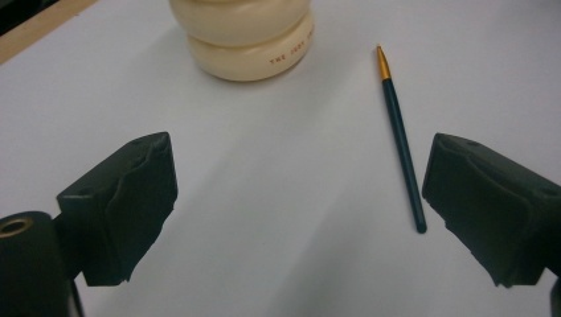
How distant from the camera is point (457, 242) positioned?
0.151 m

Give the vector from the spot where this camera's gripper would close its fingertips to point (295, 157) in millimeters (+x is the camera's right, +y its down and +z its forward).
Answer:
(5, 4, 80)

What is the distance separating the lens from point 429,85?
208mm

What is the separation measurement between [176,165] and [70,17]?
0.252m

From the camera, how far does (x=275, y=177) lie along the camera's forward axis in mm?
182

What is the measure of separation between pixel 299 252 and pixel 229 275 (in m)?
0.040

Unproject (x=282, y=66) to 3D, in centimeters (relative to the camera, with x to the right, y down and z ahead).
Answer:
(0.1, -6.8, 21.3)

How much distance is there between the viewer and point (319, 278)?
0.149 metres

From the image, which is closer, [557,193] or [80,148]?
[557,193]

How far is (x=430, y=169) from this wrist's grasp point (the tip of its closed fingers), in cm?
4.7

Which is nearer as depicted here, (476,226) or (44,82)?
(476,226)

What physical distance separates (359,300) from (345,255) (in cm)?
2.2

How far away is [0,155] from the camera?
215 millimetres

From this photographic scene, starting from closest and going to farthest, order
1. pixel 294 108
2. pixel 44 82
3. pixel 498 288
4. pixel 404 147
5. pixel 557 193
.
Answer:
pixel 557 193 < pixel 498 288 < pixel 404 147 < pixel 294 108 < pixel 44 82

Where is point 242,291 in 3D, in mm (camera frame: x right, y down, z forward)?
(-20, 69, 149)

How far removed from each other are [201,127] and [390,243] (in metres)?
0.146

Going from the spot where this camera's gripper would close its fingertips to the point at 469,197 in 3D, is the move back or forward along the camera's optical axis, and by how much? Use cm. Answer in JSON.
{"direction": "back", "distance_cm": 3.1}

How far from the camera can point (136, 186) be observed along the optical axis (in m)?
0.074

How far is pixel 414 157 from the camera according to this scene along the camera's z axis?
17.9 centimetres

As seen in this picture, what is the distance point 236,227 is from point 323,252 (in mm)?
52

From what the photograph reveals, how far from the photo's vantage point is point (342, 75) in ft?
0.727

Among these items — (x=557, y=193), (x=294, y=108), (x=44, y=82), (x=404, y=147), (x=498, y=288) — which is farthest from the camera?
(x=44, y=82)

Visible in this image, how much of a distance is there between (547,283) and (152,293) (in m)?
0.198

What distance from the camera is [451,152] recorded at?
8.0cm

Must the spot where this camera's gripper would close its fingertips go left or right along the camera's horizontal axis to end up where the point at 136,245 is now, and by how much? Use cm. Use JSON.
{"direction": "left", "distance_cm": 4.2}

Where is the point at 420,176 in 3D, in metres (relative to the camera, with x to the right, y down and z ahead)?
(0.084, 0.011, 0.173)
